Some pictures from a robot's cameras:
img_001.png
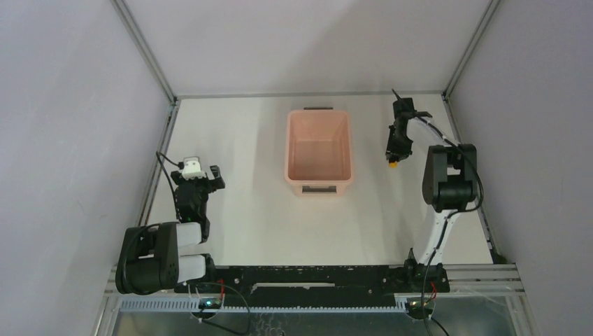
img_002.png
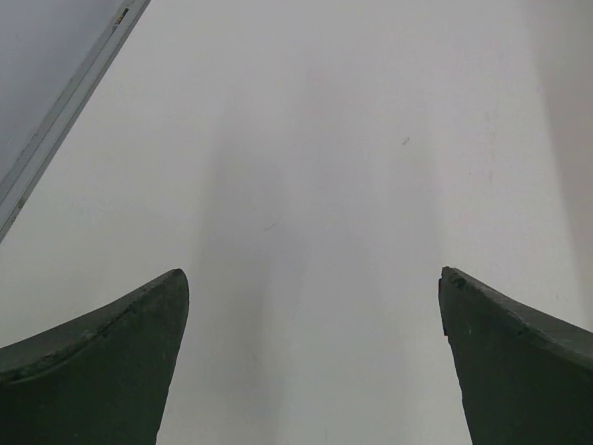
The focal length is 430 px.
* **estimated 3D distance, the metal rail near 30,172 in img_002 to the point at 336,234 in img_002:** 228mm
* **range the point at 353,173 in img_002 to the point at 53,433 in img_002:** 241mm
